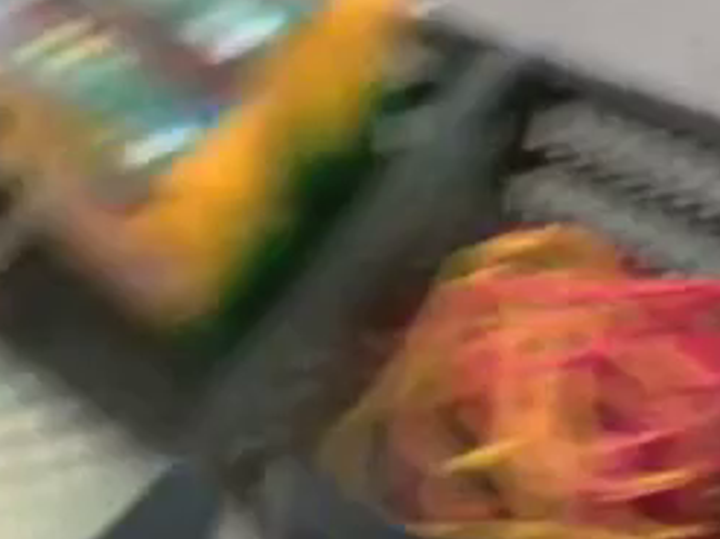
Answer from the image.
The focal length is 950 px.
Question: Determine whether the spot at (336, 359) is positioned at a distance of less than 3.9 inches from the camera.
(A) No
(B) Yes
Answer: A

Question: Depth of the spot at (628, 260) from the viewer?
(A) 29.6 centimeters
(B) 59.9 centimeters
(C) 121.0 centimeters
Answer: A

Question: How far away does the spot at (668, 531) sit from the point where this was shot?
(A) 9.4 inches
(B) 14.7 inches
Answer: A

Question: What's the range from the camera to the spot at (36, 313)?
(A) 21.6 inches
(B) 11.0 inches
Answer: B

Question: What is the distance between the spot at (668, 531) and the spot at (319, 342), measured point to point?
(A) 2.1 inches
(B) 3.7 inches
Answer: B

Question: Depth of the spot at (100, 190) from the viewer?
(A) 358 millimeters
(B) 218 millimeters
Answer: B

